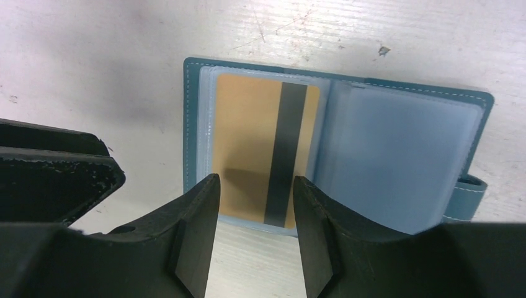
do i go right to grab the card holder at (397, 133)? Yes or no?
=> yes
